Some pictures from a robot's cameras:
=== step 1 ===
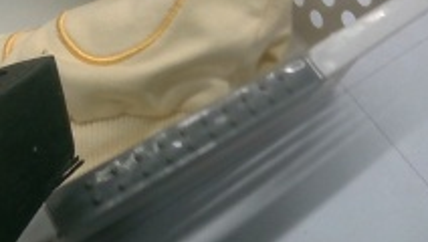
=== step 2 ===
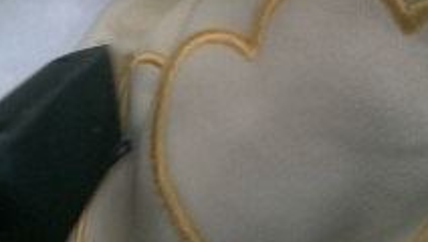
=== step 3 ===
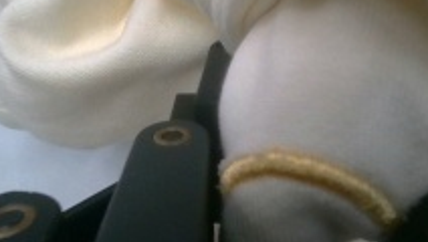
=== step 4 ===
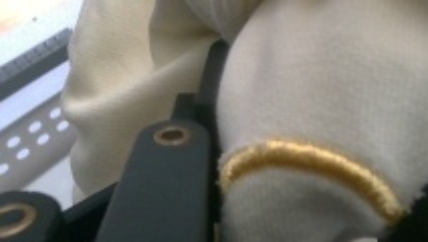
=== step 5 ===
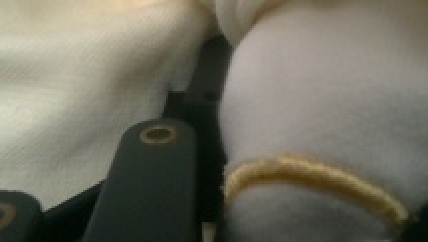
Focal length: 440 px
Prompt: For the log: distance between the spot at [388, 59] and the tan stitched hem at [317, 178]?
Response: approx. 2.1 centimeters

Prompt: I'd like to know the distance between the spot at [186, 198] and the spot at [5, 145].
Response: approx. 6.6 centimeters

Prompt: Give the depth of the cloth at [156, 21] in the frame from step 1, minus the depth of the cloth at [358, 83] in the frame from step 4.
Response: 8.9 centimeters

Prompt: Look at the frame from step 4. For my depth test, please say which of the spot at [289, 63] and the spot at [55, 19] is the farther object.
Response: the spot at [55, 19]

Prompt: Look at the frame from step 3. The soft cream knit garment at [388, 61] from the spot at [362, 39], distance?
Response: approx. 0.5 centimeters

